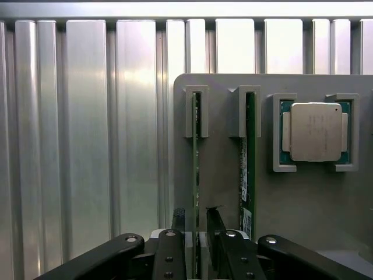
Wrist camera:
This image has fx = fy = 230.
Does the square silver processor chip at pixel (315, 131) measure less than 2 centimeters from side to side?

No.

